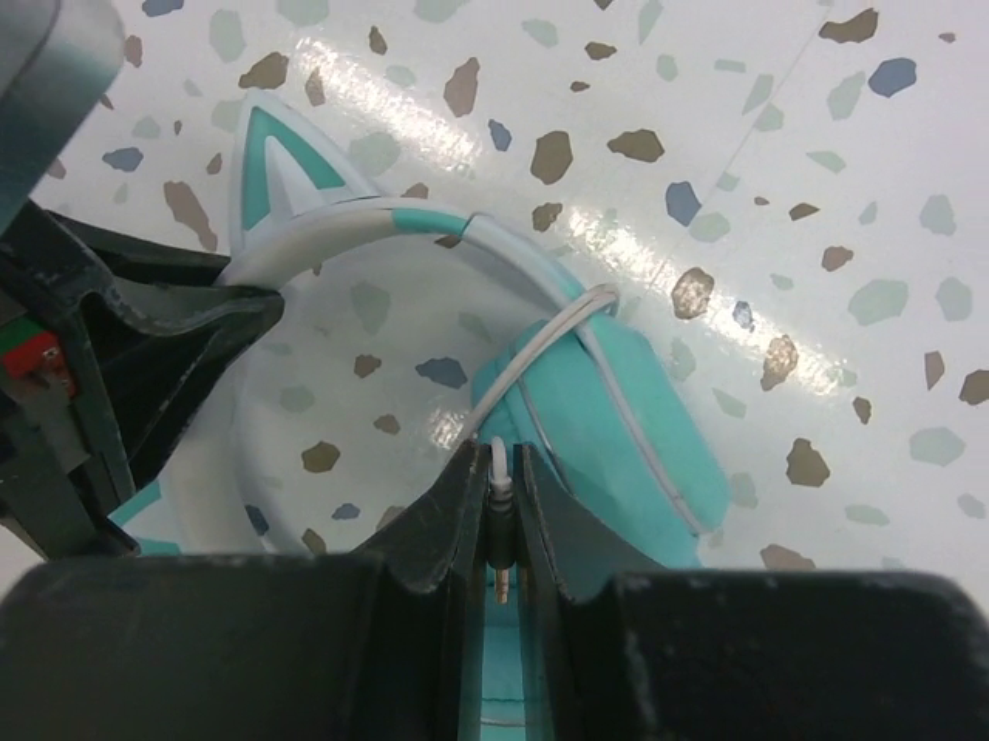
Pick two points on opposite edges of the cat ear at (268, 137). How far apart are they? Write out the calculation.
Real span ≈ 3.9 cm
Opposite edges: (250, 92), (301, 213)
Span in pixels = √((301 - 250)² + (213 - 92)²) = 131 px
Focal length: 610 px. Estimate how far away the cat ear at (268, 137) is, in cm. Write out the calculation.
Distance from the camera = focal length × real span / span in pixels = 610 × 3.9 / 131 = 18.2 cm
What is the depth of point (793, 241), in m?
0.217
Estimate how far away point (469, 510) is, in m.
0.096
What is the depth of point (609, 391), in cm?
16.9
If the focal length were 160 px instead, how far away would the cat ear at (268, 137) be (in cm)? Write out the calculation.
Distance from the camera = focal length × real span / span in pixels = 160 × 3.9 / 131 = 4.8 cm
